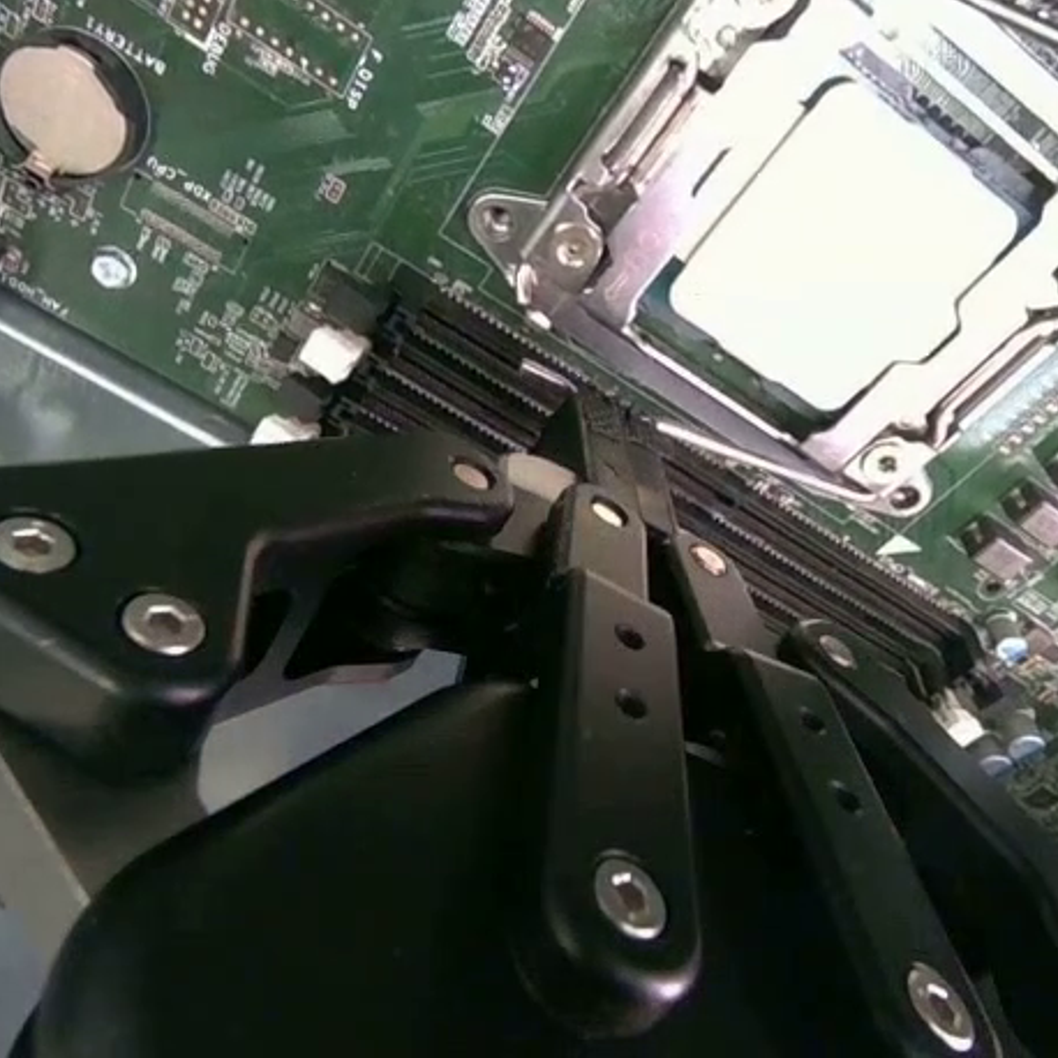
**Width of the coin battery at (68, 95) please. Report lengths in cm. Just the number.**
2.3

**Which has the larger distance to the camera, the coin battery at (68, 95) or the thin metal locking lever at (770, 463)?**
thin metal locking lever

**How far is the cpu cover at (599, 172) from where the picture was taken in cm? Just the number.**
14.1

